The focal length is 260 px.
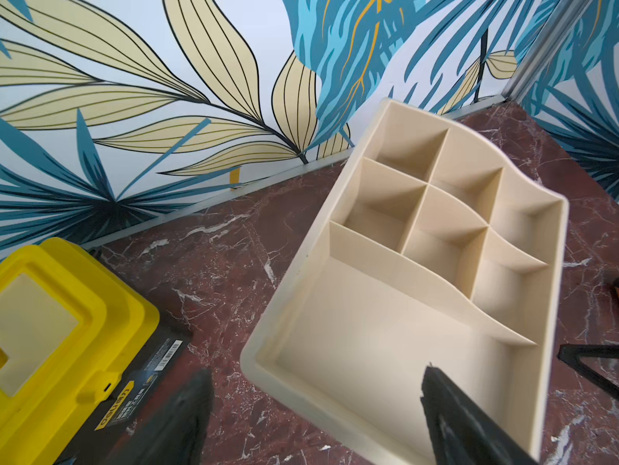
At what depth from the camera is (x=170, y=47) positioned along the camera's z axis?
318mm

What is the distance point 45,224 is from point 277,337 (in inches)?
20.36

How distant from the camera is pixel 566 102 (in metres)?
0.535

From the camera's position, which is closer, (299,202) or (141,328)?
(141,328)

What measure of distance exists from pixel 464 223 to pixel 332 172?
37.1 cm

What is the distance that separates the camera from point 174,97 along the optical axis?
363 mm

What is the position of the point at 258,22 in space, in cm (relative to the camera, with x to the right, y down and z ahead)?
(-6.4, -24.9, 33.0)

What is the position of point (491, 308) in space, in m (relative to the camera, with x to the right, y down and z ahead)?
(0.129, 0.050, 0.181)

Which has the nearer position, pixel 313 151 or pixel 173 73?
pixel 173 73

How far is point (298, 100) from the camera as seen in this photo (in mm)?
441

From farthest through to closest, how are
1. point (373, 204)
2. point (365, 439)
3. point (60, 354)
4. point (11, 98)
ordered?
point (11, 98) > point (60, 354) > point (373, 204) > point (365, 439)

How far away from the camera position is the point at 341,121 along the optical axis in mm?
510

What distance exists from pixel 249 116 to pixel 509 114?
1.883 feet

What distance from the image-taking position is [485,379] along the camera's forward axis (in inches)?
6.49

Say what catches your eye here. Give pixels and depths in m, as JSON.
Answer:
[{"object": "organiser", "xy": [368, 322], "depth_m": 0.178}]

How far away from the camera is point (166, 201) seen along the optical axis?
503mm

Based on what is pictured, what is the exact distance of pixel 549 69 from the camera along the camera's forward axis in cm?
54.4

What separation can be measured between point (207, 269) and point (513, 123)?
2.292ft
